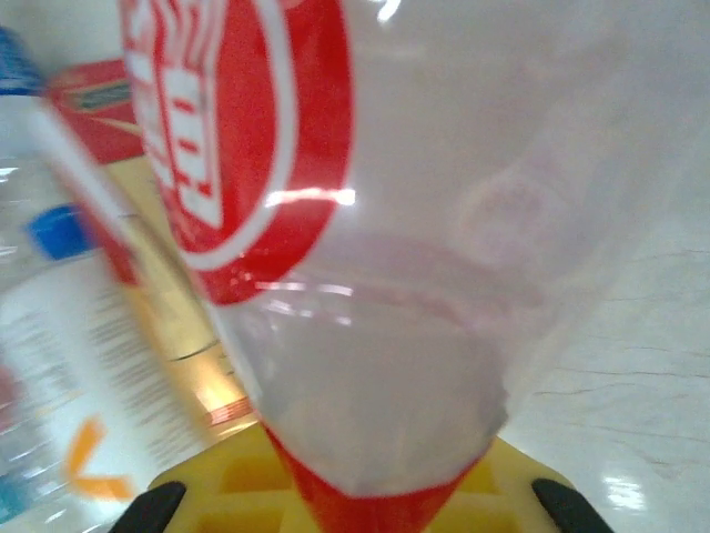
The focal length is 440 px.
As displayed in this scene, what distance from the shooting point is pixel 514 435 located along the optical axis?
0.569ft

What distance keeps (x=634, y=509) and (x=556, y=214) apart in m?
0.116

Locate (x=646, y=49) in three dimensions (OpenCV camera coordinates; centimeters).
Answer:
(8.7, -6.4, 12.6)

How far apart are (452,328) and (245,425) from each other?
0.075 metres

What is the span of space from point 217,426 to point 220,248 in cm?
6.0

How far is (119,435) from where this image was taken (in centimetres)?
16.7

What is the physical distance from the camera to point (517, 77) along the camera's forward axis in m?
0.135

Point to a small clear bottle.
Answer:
(422, 278)

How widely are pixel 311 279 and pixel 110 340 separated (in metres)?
0.091

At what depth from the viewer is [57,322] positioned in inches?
6.70

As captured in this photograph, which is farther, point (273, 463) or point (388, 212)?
point (388, 212)

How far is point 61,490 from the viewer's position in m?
0.211

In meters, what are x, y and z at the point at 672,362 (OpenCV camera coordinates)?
(0.113, 0.033, 0.152)

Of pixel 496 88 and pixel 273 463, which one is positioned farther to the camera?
pixel 496 88

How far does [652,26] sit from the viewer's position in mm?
128

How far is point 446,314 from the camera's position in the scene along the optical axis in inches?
5.63

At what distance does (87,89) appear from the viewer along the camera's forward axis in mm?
145

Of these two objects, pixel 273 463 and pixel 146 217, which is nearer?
pixel 273 463
